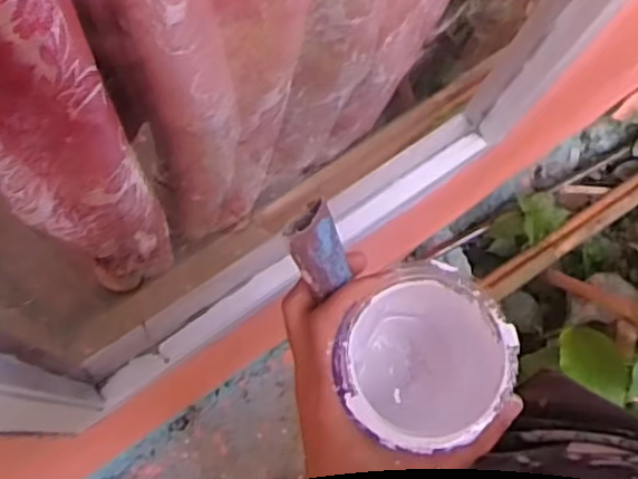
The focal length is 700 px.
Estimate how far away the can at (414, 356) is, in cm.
40.2
